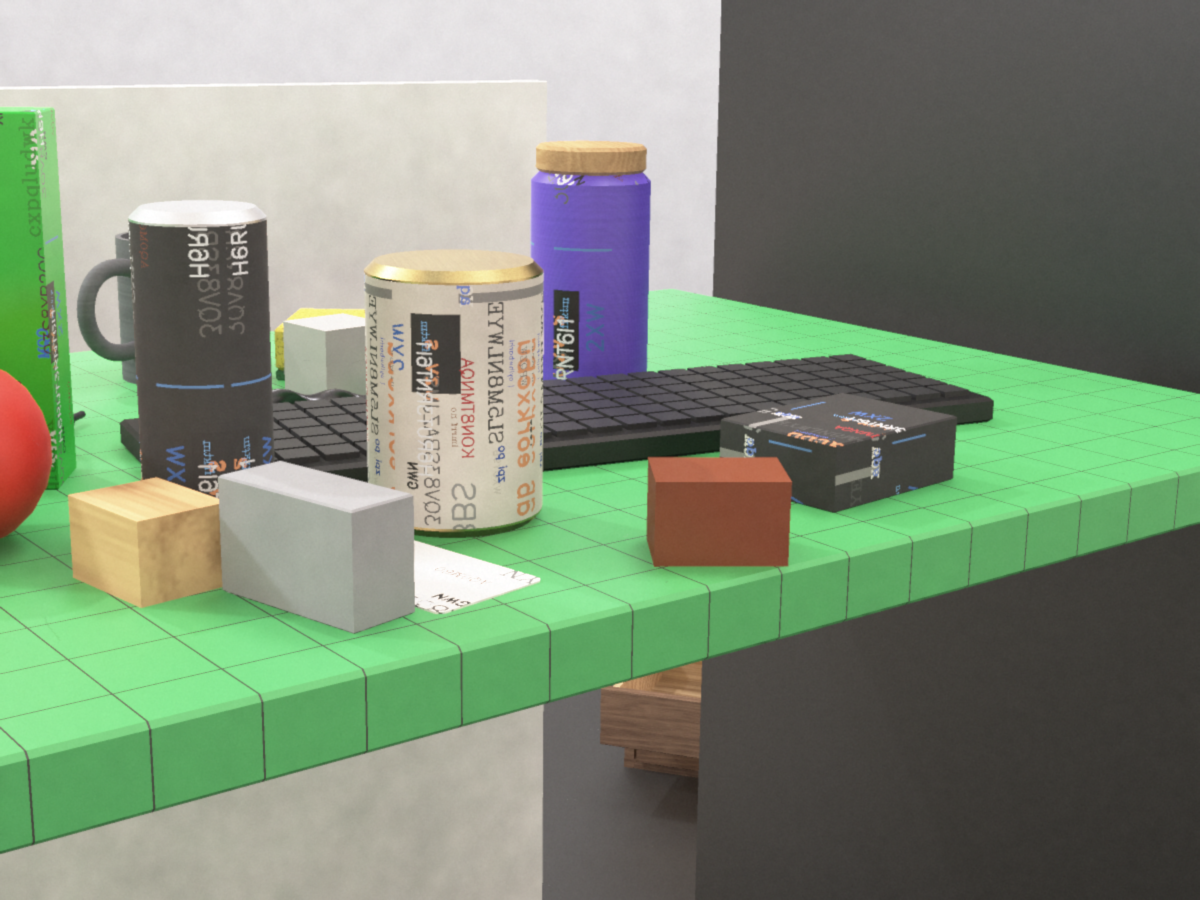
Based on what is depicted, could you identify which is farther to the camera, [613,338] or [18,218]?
[613,338]

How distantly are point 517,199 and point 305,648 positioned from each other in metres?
0.954

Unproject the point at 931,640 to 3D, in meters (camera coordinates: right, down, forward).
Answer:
(0.244, 0.140, 1.282)

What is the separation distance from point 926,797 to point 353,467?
689 mm

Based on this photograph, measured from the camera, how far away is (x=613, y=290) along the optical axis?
970 mm

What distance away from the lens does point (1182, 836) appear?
1129mm

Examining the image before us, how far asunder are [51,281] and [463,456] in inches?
8.30

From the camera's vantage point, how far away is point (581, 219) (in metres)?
0.958

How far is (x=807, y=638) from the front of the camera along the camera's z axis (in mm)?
1389

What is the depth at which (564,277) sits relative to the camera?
0.969m

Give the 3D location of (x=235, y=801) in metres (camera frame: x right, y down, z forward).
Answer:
(-0.303, 0.292, 1.446)

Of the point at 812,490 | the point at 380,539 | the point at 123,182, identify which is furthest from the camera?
the point at 123,182

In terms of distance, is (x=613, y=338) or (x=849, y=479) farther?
(x=613, y=338)

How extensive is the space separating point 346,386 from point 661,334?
0.287 meters

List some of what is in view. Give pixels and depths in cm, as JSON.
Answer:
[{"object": "block", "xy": [718, 512], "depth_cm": 67.6}, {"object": "can", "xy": [456, 387], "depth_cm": 69.5}]

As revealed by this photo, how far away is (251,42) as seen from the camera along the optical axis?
3.845 m

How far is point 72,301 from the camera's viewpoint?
4.184ft

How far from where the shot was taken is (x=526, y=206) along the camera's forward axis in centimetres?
150.6
